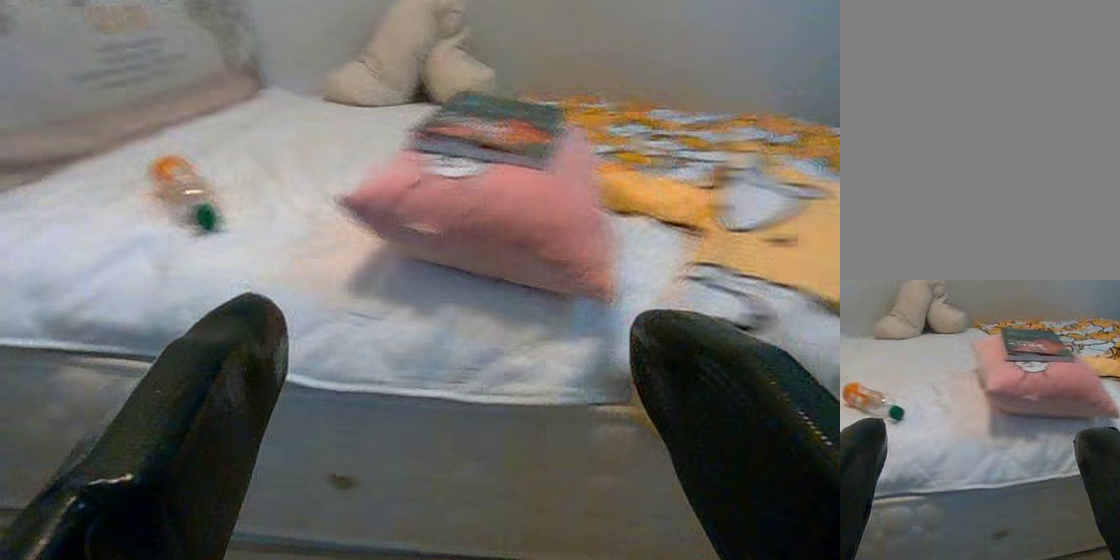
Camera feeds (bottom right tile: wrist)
Which is the more distant of the book at <1035, 342> and the spot at <978, 444>?
1. the book at <1035, 342>
2. the spot at <978, 444>

1

I'd like the distance from the camera to the pink pillow at <1043, 377>.
1. 5509 millimetres
2. 590 millimetres
3. 1242 millimetres
4. 2616 millimetres

2

So how far away from us is the white bedsheet at <941, 424> in this picture?
1. 649 millimetres
2. 426 millimetres

1

camera to the spot at <1084, 444> distance pls
1. 49 millimetres
2. 100 millimetres

2

Tell me if the spot at <1028, 496> is farther away than the spot at <1108, 455>.
1. No
2. Yes

2

Depth estimate for the spot at <973, 499>, please.
1. 887 millimetres
2. 581 millimetres

2

